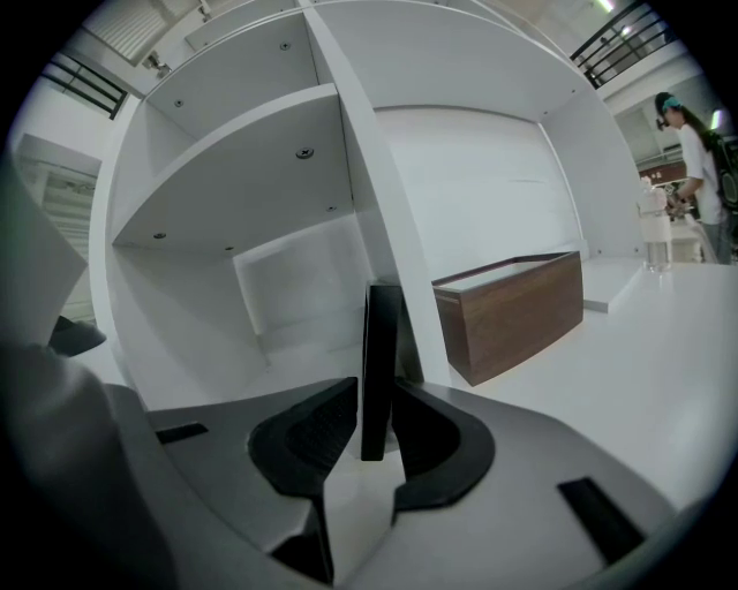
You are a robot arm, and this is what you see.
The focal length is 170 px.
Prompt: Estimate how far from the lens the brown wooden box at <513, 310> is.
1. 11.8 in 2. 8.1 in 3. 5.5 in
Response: 3

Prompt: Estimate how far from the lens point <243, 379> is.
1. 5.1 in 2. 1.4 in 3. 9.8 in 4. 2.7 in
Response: 3

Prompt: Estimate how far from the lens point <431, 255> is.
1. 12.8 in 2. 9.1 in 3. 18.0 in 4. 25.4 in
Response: 1

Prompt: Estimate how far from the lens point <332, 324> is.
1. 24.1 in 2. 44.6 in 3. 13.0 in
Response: 3

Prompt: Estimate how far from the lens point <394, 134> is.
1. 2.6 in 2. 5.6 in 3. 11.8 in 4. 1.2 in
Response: 3

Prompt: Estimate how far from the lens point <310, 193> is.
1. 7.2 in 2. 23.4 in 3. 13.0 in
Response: 1

